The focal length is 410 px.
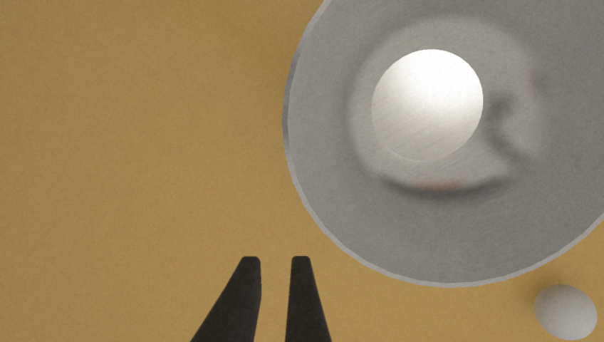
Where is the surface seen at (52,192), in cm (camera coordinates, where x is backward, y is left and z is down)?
(-31.6, 19.4, 1.6)

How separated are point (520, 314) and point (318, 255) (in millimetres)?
172

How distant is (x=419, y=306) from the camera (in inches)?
13.06

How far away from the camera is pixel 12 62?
29.0 centimetres

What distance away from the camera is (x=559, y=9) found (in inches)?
8.98

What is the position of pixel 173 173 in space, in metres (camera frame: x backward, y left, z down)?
(-0.308, 0.098, 0.002)

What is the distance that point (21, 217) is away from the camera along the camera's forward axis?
1.058 feet

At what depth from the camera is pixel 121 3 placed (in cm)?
27.7

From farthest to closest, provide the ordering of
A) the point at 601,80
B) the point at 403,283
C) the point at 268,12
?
the point at 403,283, the point at 268,12, the point at 601,80

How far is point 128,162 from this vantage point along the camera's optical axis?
0.307 metres

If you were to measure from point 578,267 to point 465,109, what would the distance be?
6.30 inches

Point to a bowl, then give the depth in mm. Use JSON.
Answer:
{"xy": [449, 133], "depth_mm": 289}

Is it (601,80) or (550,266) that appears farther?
(550,266)

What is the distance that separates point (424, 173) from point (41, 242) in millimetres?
305

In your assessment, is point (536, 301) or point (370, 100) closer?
point (370, 100)

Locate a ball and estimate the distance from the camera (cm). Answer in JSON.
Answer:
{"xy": [565, 312], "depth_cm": 29.0}

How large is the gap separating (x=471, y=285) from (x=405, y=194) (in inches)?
3.06

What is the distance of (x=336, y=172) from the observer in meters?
0.272

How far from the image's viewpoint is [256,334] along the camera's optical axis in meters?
0.344
